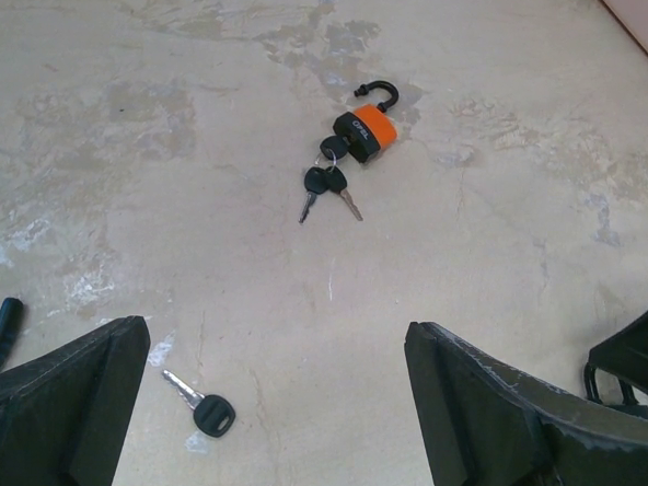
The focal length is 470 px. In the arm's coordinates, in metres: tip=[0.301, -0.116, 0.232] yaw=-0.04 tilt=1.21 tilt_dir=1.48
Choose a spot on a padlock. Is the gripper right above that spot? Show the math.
Padlock: pixel (362, 125)
Where the gripper would land: (243, 389)
Offset right in the picture ≈ 0.092 m
Offset up in the picture ≈ 0.224 m
Picture right, in the arm's axes = (cos(yaw), sin(yaw)) = (cos(-0.04), sin(-0.04)) = (0.999, -0.040)
Picture up, in the arm's axes = (-sin(yaw), cos(yaw)) = (0.040, 0.999)
Move = offset right * picture right + offset up * picture up = 0.092 * (0.999, -0.040) + 0.224 * (0.040, 0.999) = (0.101, 0.220) m
New position = tip + move = (0.301, -0.116) + (0.101, 0.220) = (0.402, 0.104) m
Distance to move = sqrt(0.101^2 + 0.220^2) = 0.242 m
Lined up (within 0.02 m)? 0.242 >= 0.02, so no
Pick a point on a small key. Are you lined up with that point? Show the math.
Small key: pixel (213, 413)
Where the gripper would land: (243, 389)
Offset right in the picture ≈ -0.021 m
Offset up in the picture ≈ -0.018 m
Picture right, in the arm's axes = (cos(yaw), sin(yaw)) = (cos(-0.04), sin(-0.04)) = (0.999, -0.040)
Picture up, in the arm's axes = (-sin(yaw), cos(yaw)) = (0.040, 0.999)
Move = offset right * picture right + offset up * picture up = -0.021 * (0.999, -0.040) + (-0.018) * (0.040, 0.999) = (-0.022, -0.017) m
New position = tip + move = (0.301, -0.116) + (-0.022, -0.017) = (0.279, -0.133) m
Distance to move = sqrt((-0.022)^2 + (-0.017)^2) = 0.028 m
Lined up (within 0.02 m)? 0.028 >= 0.02, so no
